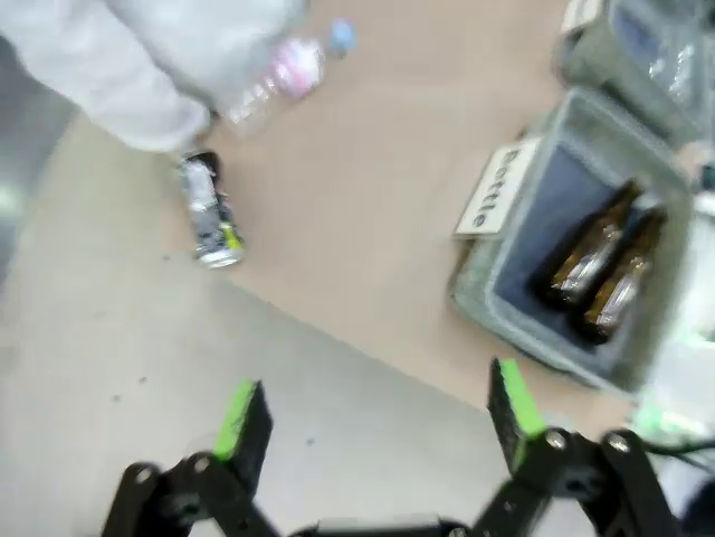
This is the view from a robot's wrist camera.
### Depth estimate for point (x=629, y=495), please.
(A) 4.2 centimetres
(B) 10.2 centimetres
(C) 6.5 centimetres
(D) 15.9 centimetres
(C) 6.5 centimetres

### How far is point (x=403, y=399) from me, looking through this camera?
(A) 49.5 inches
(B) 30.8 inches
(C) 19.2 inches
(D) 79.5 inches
(A) 49.5 inches

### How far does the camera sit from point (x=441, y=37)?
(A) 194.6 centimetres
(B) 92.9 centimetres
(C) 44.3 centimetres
(C) 44.3 centimetres

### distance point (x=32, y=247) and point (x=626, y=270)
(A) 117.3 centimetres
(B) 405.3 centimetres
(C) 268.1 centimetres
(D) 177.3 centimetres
(D) 177.3 centimetres

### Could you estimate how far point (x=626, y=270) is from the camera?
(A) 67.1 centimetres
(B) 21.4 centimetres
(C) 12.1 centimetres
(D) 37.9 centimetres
(D) 37.9 centimetres

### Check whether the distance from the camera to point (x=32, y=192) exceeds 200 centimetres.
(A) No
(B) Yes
(A) No

